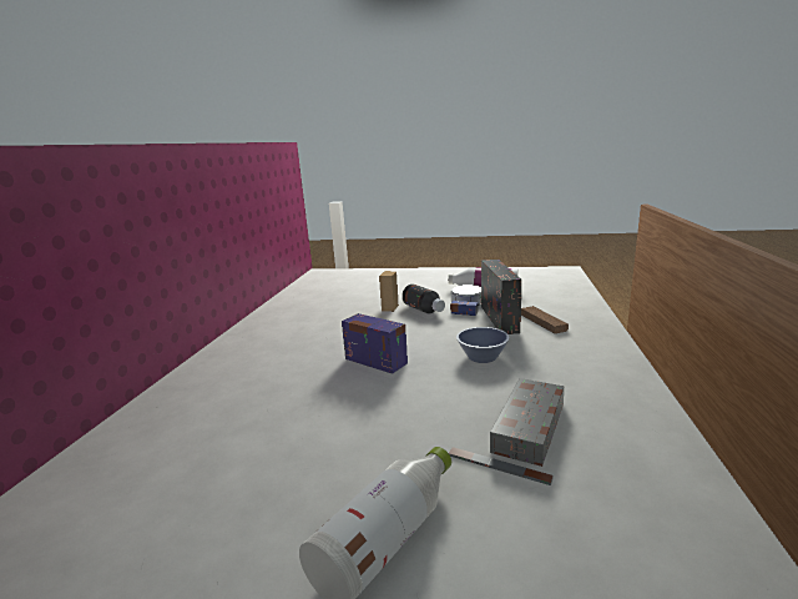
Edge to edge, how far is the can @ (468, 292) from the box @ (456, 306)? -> 27 mm
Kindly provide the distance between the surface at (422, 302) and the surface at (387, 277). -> 109 mm
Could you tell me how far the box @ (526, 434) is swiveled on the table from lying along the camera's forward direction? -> 29 deg
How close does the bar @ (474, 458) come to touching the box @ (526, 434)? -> 13 mm
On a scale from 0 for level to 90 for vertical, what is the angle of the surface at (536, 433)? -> 0 deg
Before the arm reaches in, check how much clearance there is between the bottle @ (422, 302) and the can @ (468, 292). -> 49 mm
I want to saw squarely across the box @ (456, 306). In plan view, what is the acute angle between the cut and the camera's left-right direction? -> 67 deg
